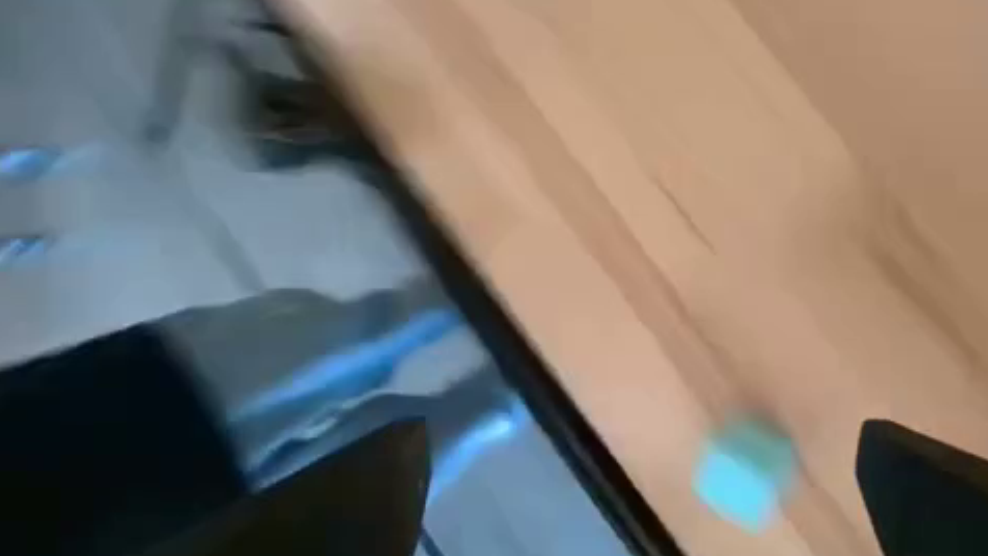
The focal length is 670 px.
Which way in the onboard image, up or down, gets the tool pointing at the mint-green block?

Down

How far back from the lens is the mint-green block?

About 31.1cm

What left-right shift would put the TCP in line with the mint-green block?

Right 6.3cm

